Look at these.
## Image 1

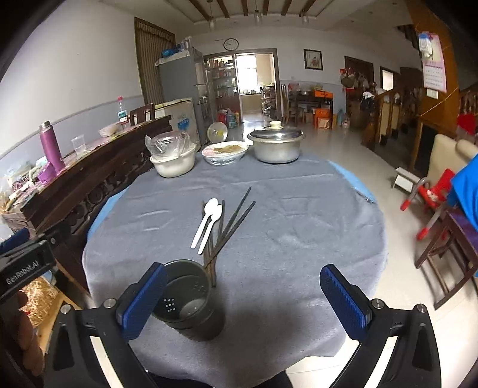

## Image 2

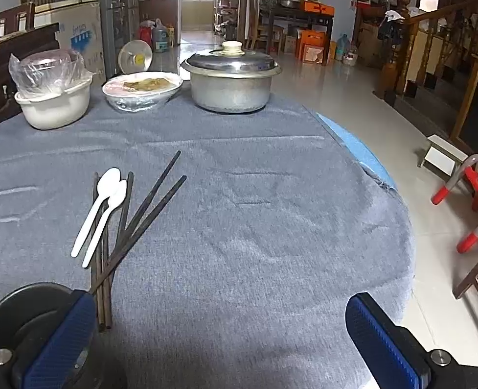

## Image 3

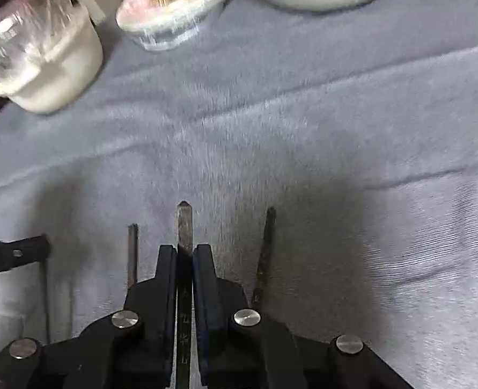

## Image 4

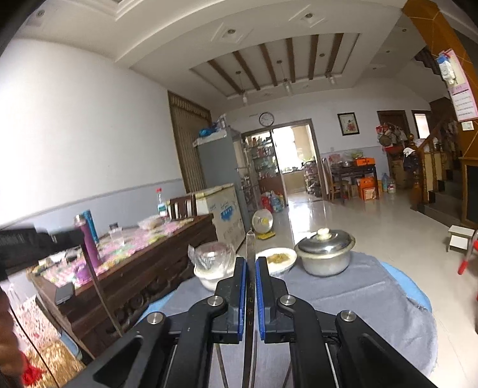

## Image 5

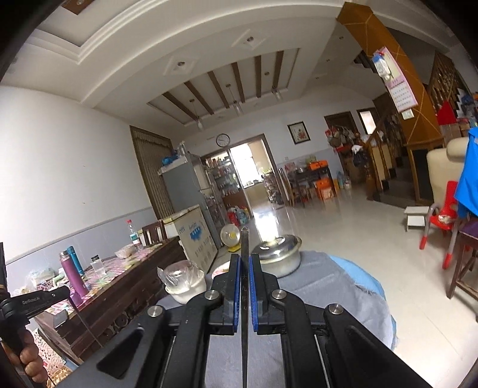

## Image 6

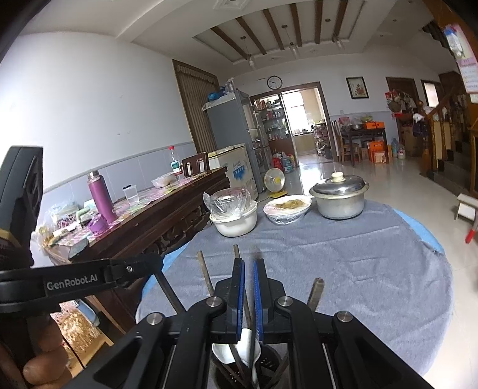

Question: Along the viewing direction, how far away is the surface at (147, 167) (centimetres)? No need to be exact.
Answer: Around 185 centimeters.

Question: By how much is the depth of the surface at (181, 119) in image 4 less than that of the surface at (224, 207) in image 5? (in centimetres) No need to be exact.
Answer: 152 centimeters.

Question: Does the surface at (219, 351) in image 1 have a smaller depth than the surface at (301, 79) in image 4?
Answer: Yep.

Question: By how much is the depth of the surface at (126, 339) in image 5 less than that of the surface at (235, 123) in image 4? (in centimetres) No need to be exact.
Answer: 480 centimeters.

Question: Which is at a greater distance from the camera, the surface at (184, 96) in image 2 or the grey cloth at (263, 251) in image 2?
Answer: The surface at (184, 96) in image 2.

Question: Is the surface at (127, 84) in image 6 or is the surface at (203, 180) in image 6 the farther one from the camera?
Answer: The surface at (127, 84) in image 6.

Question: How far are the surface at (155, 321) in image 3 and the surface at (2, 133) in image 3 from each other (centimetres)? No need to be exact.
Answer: Around 52 centimeters.

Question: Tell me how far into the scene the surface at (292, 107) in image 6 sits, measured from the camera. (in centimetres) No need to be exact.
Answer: Around 447 centimeters.

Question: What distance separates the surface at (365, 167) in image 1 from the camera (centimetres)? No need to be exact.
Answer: Around 190 centimeters.

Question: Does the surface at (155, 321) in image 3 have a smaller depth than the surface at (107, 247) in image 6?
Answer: Yep.

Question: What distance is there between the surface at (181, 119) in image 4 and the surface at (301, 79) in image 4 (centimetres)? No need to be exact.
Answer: Around 265 centimeters.

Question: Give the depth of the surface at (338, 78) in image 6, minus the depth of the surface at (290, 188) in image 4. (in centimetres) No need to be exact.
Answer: -160 centimeters.

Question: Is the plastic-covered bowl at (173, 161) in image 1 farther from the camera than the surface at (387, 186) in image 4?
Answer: Nope.

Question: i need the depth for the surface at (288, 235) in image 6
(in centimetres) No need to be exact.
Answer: Around 59 centimeters.

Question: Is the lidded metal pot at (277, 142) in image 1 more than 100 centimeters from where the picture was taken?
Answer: Nope.

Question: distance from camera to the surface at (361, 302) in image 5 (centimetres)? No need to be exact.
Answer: Around 36 centimeters.

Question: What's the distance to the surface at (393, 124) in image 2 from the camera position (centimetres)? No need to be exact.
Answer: Around 236 centimeters.

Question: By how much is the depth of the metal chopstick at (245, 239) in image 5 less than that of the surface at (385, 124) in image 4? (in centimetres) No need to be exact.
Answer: 359 centimeters.

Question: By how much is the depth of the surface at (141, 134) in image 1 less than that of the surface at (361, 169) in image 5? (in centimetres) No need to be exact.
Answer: 313 centimeters.

